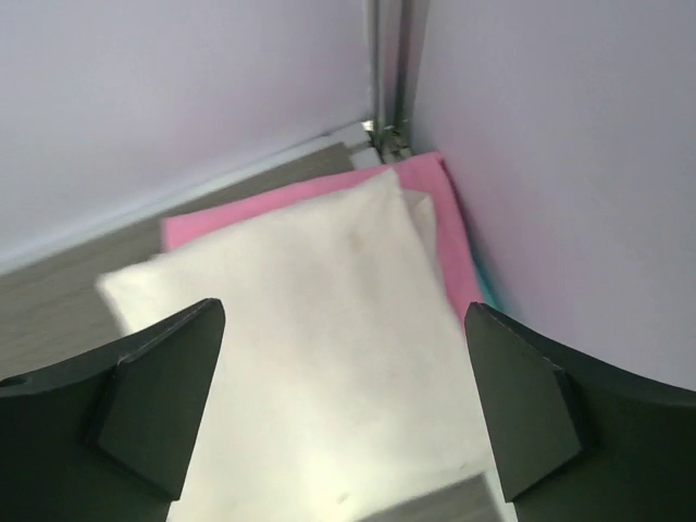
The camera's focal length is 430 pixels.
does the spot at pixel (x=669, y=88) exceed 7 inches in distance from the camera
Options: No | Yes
No
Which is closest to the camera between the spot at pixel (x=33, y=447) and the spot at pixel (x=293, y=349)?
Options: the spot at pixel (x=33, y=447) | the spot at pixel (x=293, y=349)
the spot at pixel (x=33, y=447)
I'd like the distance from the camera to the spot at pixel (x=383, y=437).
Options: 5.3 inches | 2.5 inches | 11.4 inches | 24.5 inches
11.4 inches
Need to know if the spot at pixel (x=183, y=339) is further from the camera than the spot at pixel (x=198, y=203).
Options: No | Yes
No
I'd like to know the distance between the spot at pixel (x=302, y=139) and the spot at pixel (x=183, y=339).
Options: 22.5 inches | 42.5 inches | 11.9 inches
11.9 inches
